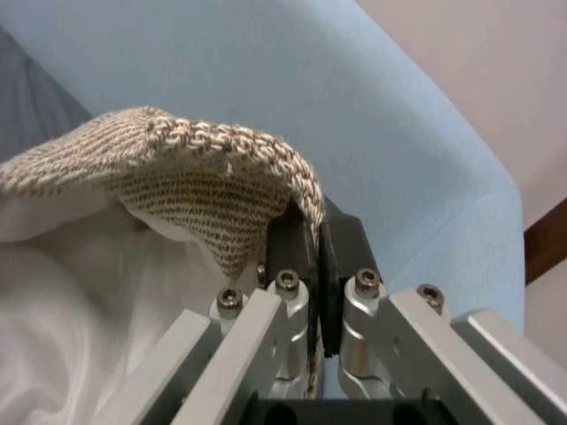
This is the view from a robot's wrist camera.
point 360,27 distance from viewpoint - 43.1 cm
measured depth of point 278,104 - 46.4 cm
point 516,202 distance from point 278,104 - 38.0 cm
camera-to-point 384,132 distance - 42.6 cm
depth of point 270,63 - 45.0 cm
